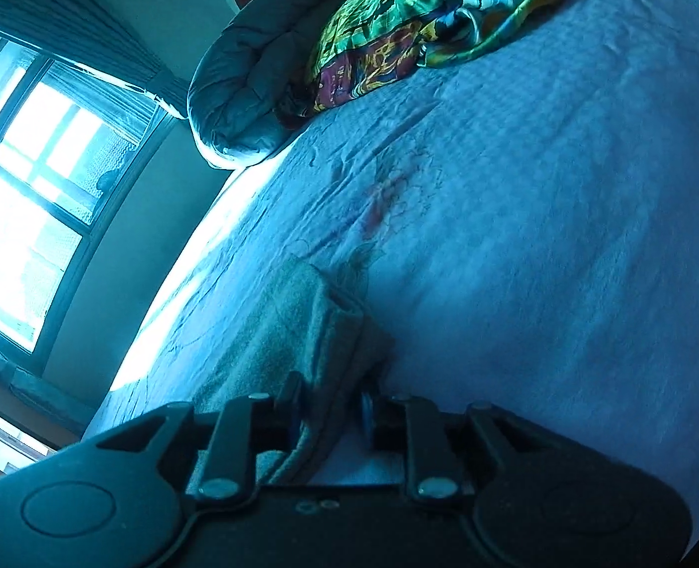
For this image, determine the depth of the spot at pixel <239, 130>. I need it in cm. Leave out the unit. 64.8
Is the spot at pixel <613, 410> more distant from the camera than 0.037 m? Yep.
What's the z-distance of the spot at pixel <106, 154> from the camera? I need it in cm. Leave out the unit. 172.1
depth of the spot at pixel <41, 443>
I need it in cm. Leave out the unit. 145.9
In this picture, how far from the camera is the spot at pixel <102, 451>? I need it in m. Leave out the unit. 0.057
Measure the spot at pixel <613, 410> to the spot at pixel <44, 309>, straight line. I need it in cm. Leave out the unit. 231.8
